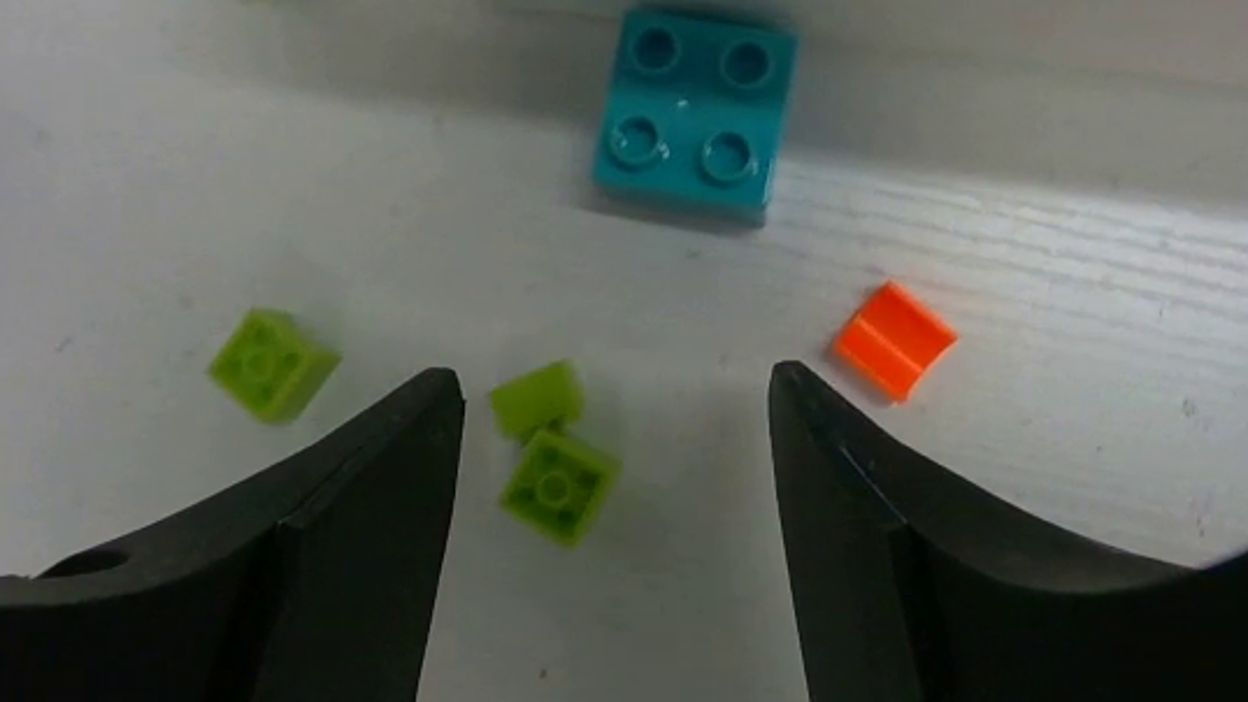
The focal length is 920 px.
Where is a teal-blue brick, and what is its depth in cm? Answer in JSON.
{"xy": [700, 87], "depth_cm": 16.0}
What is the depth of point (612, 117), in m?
0.161
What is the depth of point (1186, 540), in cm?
16.0
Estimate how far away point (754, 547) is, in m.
0.170
